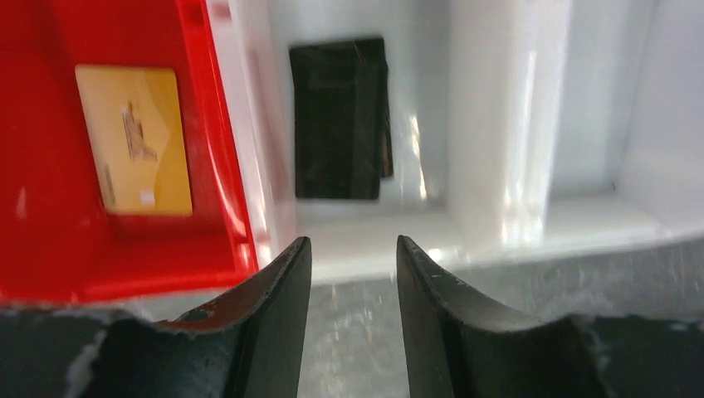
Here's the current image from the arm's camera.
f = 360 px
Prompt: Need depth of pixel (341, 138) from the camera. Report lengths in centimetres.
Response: approximately 21.5 centimetres

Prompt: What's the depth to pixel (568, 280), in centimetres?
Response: approximately 27.1 centimetres

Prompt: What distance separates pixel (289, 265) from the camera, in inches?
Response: approximately 4.2 inches

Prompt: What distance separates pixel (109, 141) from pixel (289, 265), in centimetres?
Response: approximately 16.8 centimetres

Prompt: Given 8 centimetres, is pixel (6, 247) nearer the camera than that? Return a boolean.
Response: false

